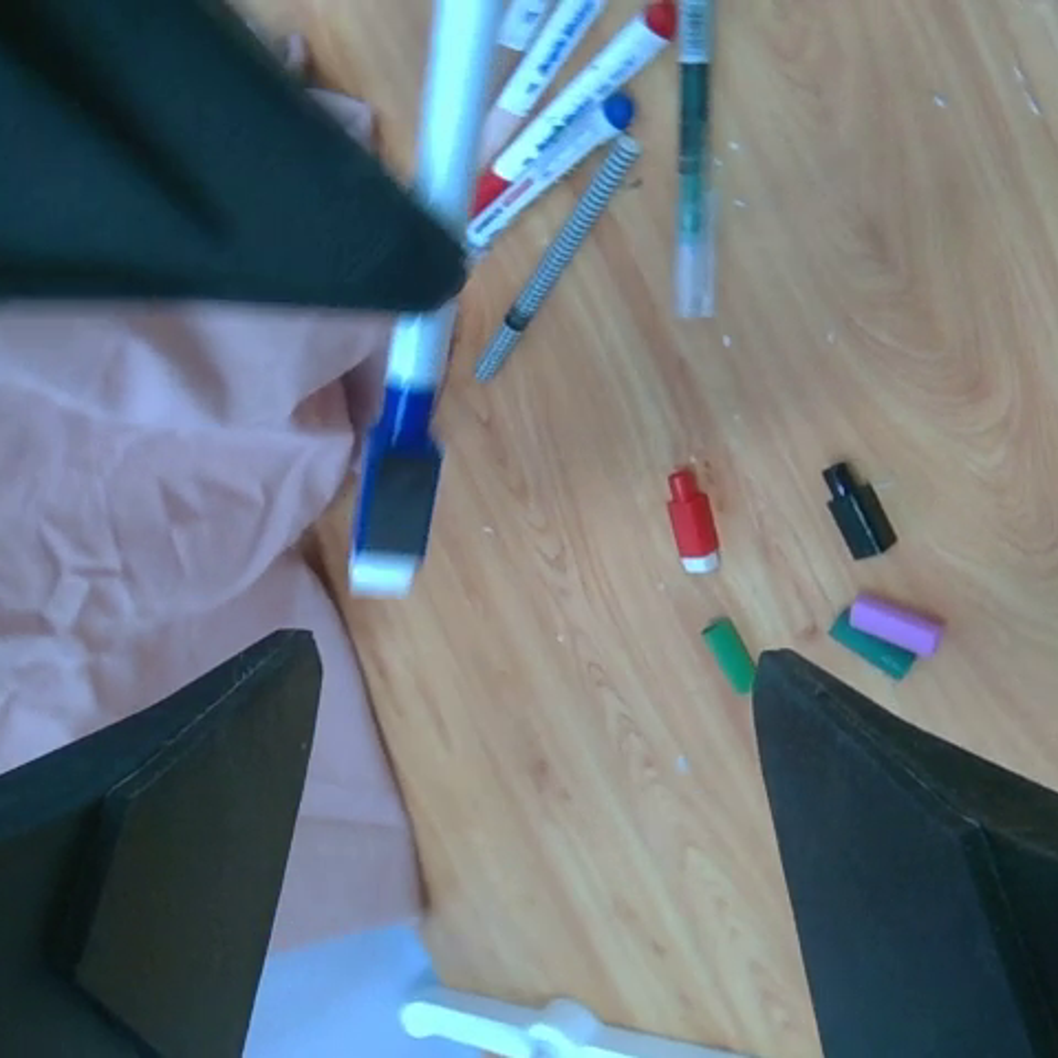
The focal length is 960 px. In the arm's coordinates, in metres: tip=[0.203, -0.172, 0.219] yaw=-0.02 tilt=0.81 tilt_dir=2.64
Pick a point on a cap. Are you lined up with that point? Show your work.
Cap: at (397, 472)
Going straight down, the gripper lands at: (1015, 350)
Offset right in the image ≈ -0.037 m
Offset up in the image ≈ 0.016 m (as if seen from straight overhead; perspective puts the point's pixel below the landing spot)
Image right, in the arm's axes = (cos(yaw), sin(yaw)) = (cos(-0.02), sin(-0.02)) = (1.000, -0.020)
Image up, in the arm's axes = (-sin(yaw), cos(yaw)) = (0.020, 1.000)
Move = offset right × image right + offset up × image up = -0.037 × (1.000, -0.020) + 0.016 × (0.020, 1.000) = (-0.037, 0.017) m
New position = tip + move = (0.203, -0.172) + (-0.037, 0.017) = (0.166, -0.155) m
Length of the move = √((-0.037)² + 0.017²) = 0.041 m
Lined up (within 0.02 m)? 0.041 ≥ 0.02, so no
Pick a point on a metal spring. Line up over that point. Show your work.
Metal spring: at (558, 252)
Going straight down, the gripper lands at: (1015, 350)
Offset right in the image ≈ -0.170 m
Offset up in the image ≈ 0.000 m
Image right, in the arm's axes = (cos(yaw), sin(yaw)) = (cos(-0.02), sin(-0.02)) = (1.000, -0.020)
Image up, in the arm's axes = (-sin(yaw), cos(yaw)) = (0.020, 1.000)
Move = offset right × image right + offset up × image up = -0.170 × (1.000, -0.020) + 0.000 × (0.020, 1.000) = (-0.170, 0.003) m
New position = tip + move = (0.203, -0.172) + (-0.170, 0.003) = (0.033, -0.169) m
Length of the move = √((-0.170)² + 0.003²) = 0.170 m
Lined up already (within 0.02 m)? 0.170 ≥ 0.02, so no
